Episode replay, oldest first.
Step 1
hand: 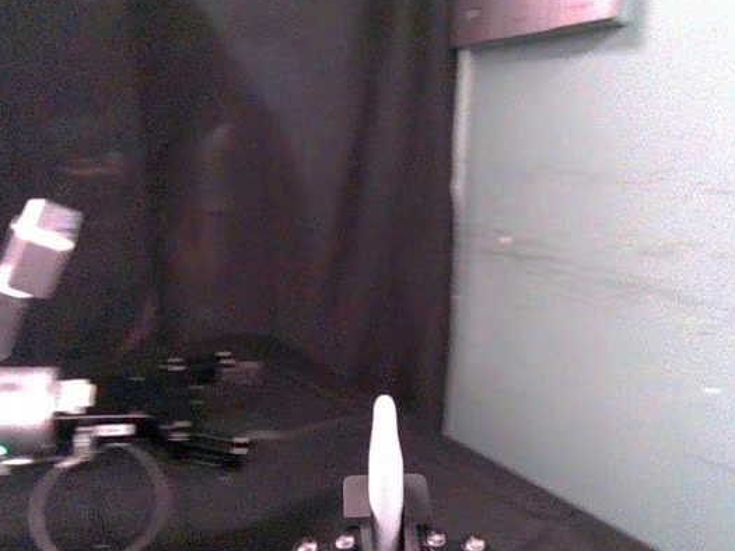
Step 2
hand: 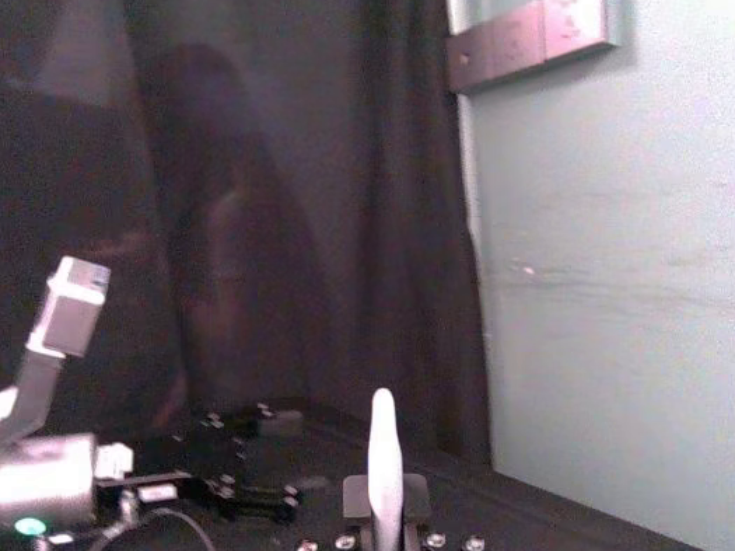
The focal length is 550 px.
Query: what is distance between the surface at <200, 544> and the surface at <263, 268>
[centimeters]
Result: 47
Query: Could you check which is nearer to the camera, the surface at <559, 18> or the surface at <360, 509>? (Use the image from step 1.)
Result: surface at <360, 509>
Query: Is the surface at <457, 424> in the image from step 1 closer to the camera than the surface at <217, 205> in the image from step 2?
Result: No
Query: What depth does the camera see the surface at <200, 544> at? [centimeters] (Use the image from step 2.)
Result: 48
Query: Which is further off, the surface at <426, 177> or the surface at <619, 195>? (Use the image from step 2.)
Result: surface at <426, 177>
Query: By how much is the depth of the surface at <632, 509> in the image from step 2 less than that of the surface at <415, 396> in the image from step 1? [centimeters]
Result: 19
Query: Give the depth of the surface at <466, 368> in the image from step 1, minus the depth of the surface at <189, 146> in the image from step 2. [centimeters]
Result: 19
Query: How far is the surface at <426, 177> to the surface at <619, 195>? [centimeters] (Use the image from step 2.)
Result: 30
